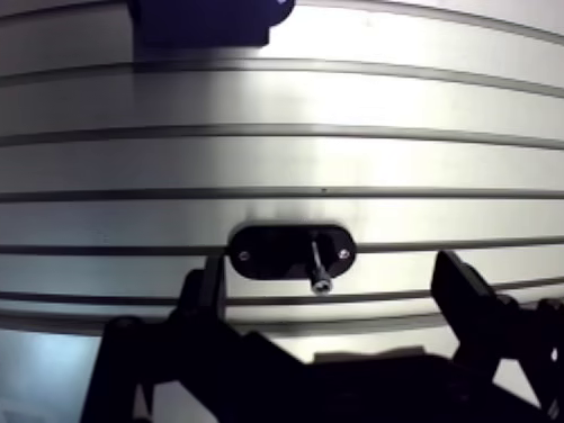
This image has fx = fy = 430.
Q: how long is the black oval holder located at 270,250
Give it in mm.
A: Looks like 106 millimetres.
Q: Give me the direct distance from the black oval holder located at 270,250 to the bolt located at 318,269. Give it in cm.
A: They're about 4.5 centimetres apart.
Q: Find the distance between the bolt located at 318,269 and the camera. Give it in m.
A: About 0.320 metres from the camera.
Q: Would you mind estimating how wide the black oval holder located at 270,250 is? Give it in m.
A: 0.046 metres or so.
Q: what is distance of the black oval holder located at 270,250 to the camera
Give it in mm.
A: Somewhere near 346 millimetres.
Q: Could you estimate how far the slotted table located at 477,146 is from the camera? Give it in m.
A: Approximately 0.331 metres.
